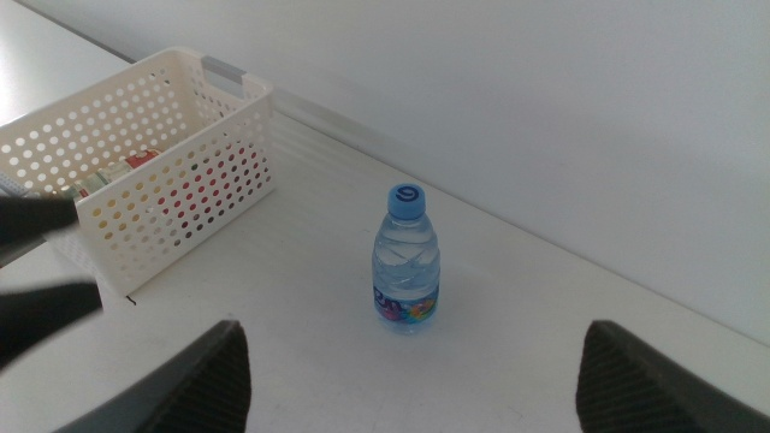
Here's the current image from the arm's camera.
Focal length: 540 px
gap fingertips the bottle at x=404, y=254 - 35.2 cm.
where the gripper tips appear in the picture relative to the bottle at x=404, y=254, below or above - Below.
